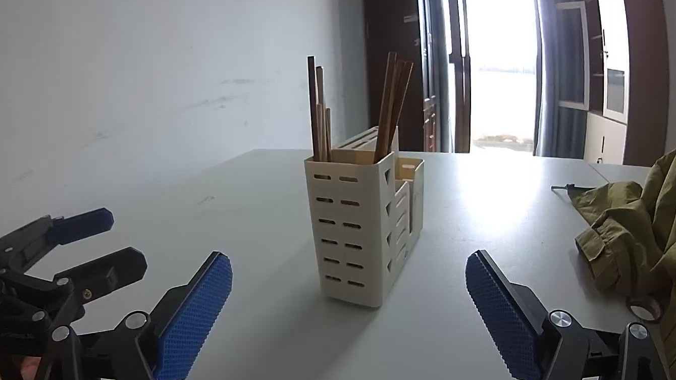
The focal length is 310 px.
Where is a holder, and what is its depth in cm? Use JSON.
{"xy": [364, 205], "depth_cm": 27.9}
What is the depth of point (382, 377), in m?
0.231
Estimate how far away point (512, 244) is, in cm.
41.7
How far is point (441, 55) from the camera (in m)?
2.845
